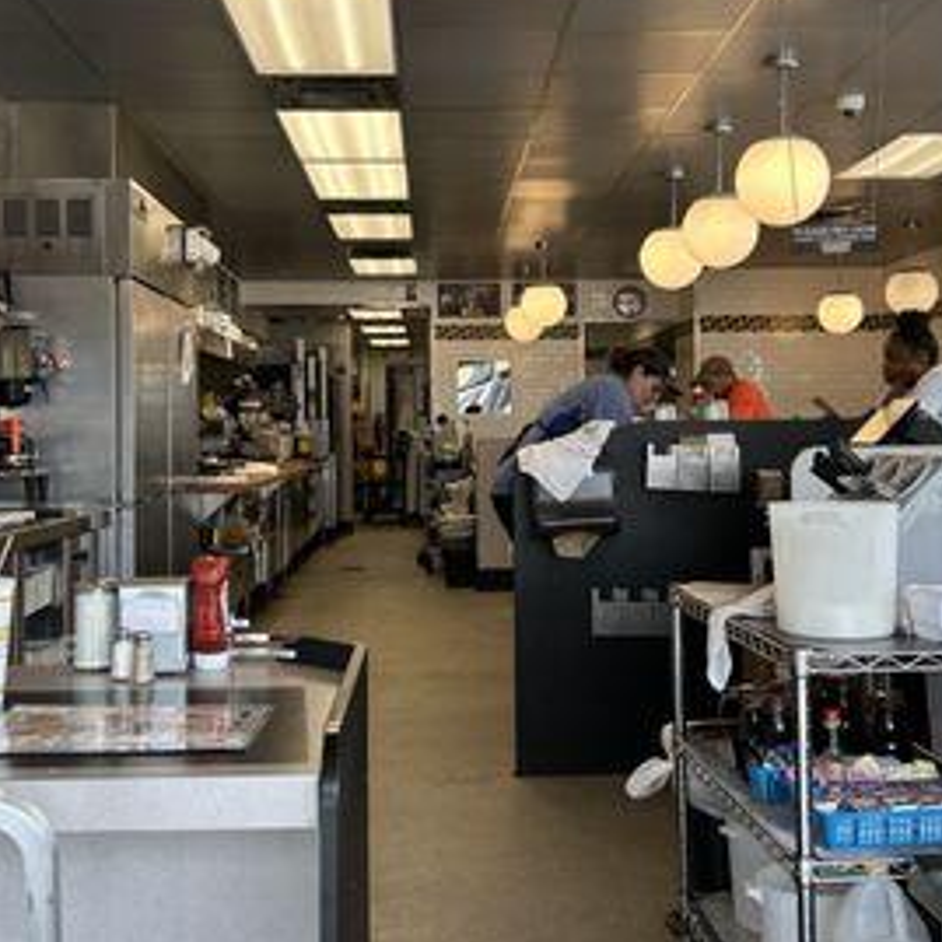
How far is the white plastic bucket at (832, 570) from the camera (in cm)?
254.1
